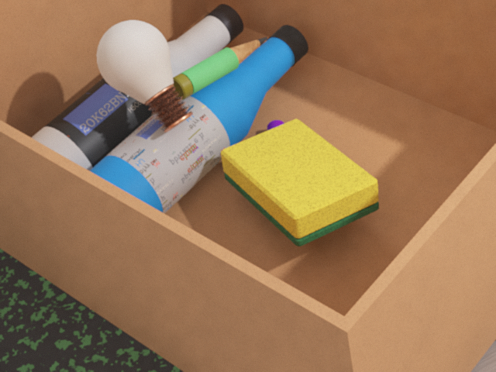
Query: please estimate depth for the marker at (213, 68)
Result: It's roughly 778 millimetres from the lens.
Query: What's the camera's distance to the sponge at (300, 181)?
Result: Looks like 717 millimetres.
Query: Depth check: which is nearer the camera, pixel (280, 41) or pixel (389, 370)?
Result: Pretty sure it's pixel (389, 370).
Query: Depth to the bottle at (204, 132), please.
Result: About 771 millimetres from the camera.
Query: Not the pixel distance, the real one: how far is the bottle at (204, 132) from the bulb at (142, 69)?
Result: About 73 millimetres.
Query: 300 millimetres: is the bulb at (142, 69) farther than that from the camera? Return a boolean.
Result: true
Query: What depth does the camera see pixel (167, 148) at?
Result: Estimated at 756 millimetres.
